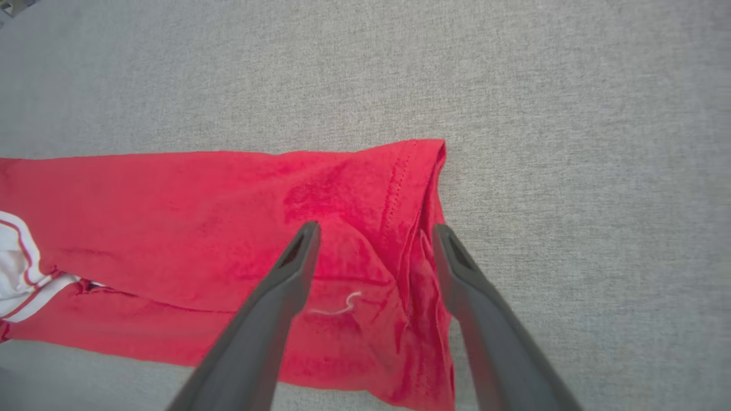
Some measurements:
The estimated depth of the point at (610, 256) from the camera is thirteen centimetres.
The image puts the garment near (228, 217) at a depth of seventeen centimetres.
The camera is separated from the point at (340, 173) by fifteen centimetres.
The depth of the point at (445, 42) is sixteen centimetres.
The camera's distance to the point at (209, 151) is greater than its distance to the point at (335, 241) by four centimetres.
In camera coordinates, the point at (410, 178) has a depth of fourteen centimetres.
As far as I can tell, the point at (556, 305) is thirteen centimetres from the camera.
